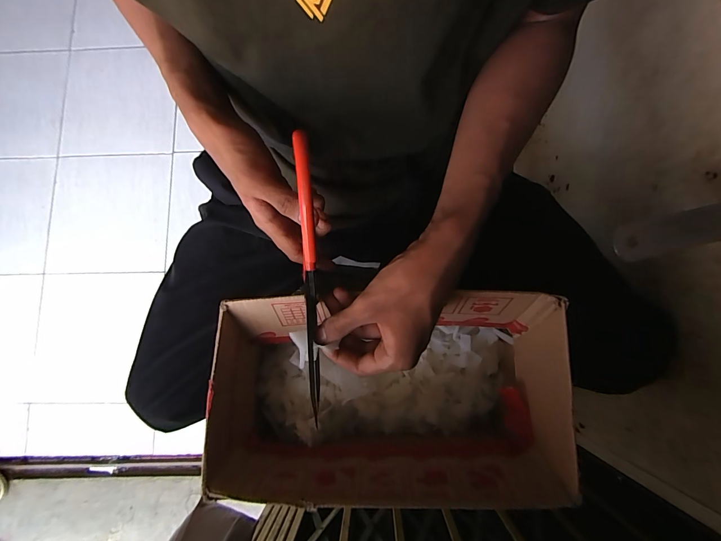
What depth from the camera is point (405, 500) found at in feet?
0.90

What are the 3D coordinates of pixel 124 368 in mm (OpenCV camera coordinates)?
(-777, 324, 1089)

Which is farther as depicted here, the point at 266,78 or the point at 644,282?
the point at 644,282

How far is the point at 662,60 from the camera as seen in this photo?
39.9 cm

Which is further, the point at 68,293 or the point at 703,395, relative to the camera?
the point at 68,293

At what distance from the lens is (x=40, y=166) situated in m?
1.09

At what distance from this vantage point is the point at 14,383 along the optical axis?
97.2 centimetres

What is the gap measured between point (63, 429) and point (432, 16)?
1.35 meters

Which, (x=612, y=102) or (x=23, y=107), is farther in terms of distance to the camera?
(x=23, y=107)

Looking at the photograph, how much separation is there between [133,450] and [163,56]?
111.4 cm

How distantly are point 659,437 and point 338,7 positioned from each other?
561 millimetres

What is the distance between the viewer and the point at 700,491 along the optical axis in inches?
13.80

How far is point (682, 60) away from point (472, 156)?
1.117 feet

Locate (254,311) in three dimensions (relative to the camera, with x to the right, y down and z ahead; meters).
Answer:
(-0.099, 0.039, 0.309)

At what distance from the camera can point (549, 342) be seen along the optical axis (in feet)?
0.99

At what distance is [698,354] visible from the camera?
354 mm

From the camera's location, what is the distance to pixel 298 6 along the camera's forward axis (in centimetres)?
19.7

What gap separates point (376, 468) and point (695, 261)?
0.40 m

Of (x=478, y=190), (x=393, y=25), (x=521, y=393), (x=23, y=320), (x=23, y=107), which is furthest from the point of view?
(x=23, y=107)

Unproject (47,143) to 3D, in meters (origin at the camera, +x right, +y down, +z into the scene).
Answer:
(-1.060, -0.428, 1.117)

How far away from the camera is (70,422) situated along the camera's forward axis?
97.6 centimetres

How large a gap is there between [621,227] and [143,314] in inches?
53.10

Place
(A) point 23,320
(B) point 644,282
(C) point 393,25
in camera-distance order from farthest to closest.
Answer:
(A) point 23,320 > (B) point 644,282 > (C) point 393,25
